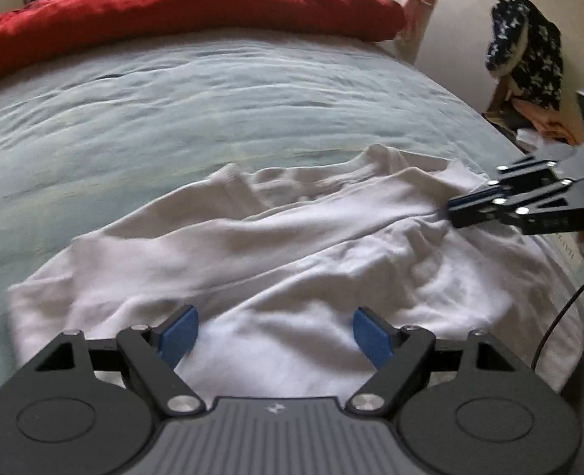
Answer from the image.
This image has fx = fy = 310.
(1) How far away from the viewer does pixel <484, 27> sit? No need to be exact. Answer in a sentence.
Solution: It's roughly 1.10 metres from the lens.
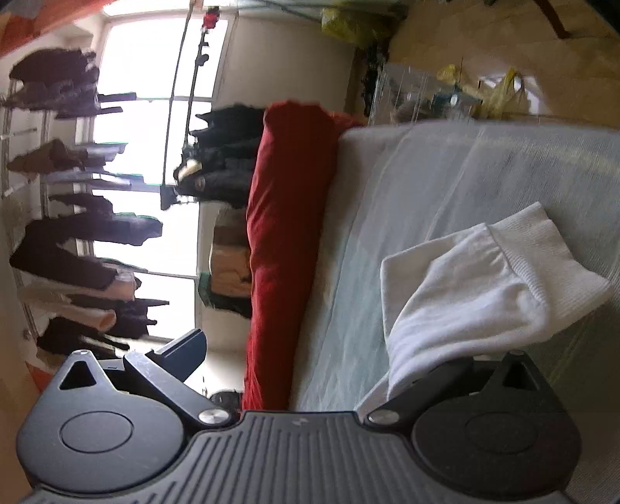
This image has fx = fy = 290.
(2) How far away from the viewer does pixel <229, 131> sit? No need to be exact. Answer in a sentence.
Solution: It's roughly 1.61 metres from the lens.
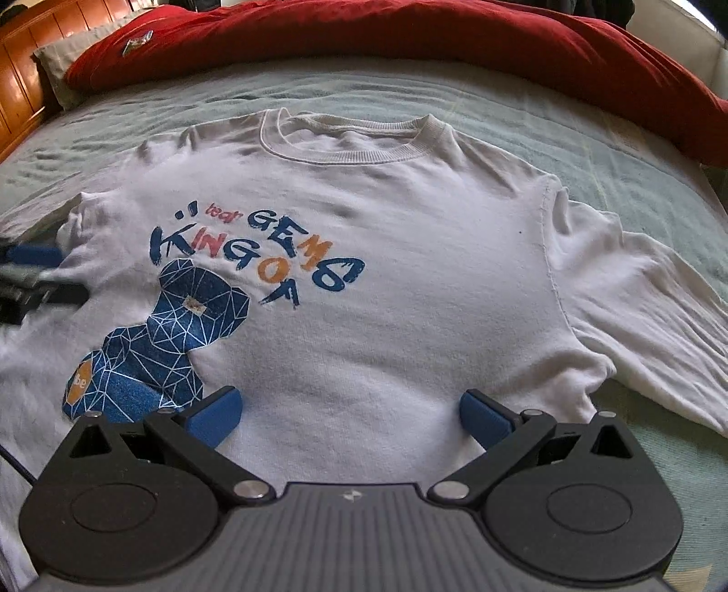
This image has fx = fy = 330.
(3) How far away from the viewer does pixel <295, 477> sit? No need to be exact. Answer in a sentence.
Solution: It's roughly 0.12 metres from the lens.
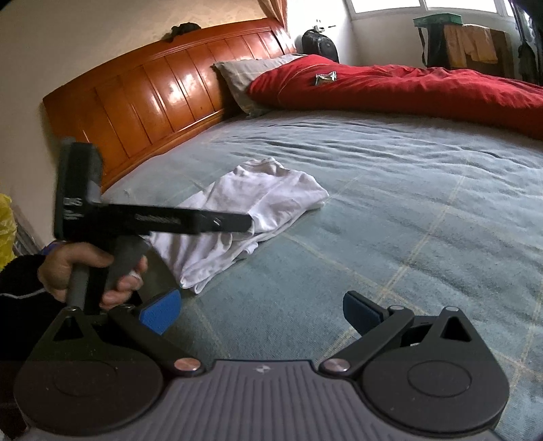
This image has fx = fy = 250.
(4) How far away from the viewer does pixel <350, 85> sit? No need to be exact. Answer in a sentence.
Solution: It's roughly 0.70 metres from the lens.
